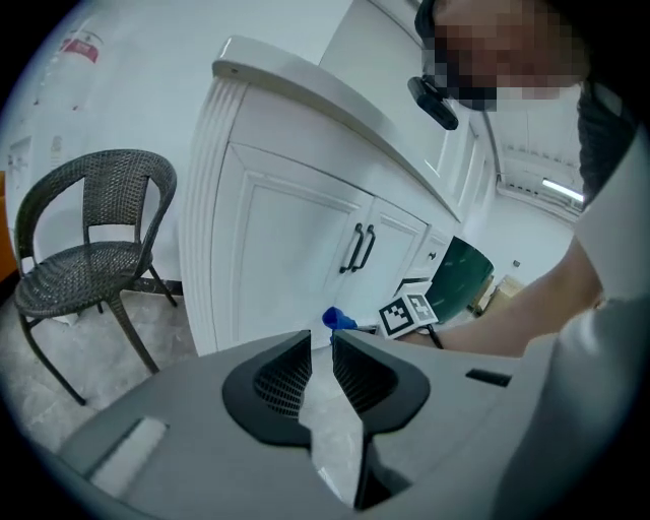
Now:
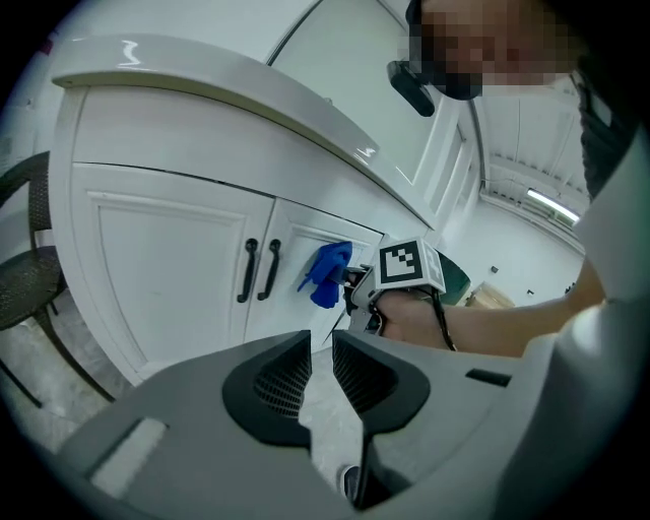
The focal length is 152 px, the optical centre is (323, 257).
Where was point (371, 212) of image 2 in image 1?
[420, 207]
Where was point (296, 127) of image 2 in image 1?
[389, 154]
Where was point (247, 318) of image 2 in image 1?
[340, 287]
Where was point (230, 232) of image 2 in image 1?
[347, 217]
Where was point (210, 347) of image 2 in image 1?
[305, 317]
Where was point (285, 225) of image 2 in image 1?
[377, 215]
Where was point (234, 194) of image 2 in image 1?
[356, 193]
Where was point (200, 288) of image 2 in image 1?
[319, 260]
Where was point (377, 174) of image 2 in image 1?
[426, 181]
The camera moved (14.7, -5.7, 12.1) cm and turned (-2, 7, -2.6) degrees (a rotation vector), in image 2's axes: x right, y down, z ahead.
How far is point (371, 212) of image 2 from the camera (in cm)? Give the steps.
Match in image 1: (420, 207)
Lens distortion: too large to triangulate
Depth by eye: about 31.2 cm
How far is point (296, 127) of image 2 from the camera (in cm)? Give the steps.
Match in image 1: (389, 154)
Lens distortion: too large to triangulate
Depth by eye: about 15.5 cm
